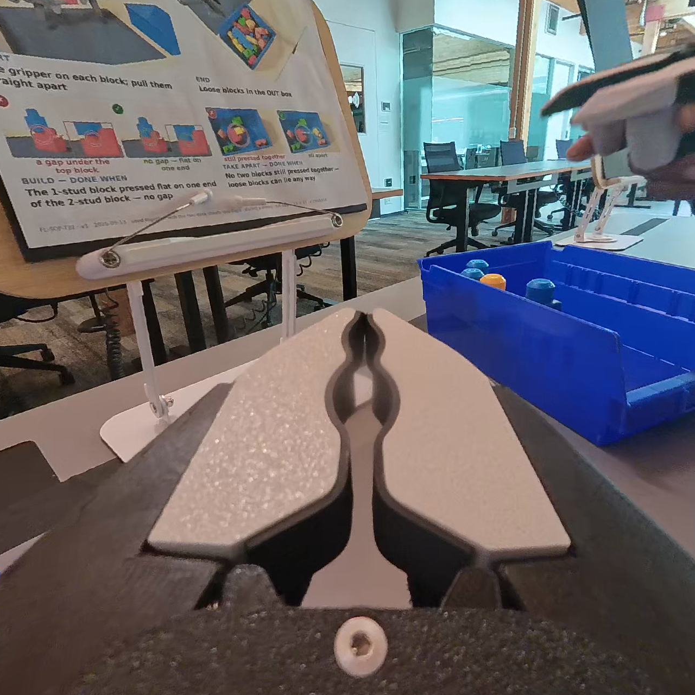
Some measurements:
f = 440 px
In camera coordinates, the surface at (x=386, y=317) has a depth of 11.8cm.
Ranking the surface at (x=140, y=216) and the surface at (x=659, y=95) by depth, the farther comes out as the surface at (x=140, y=216).
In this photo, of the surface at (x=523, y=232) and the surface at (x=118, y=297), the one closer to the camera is the surface at (x=118, y=297).
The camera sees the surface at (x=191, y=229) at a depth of 32.9cm.
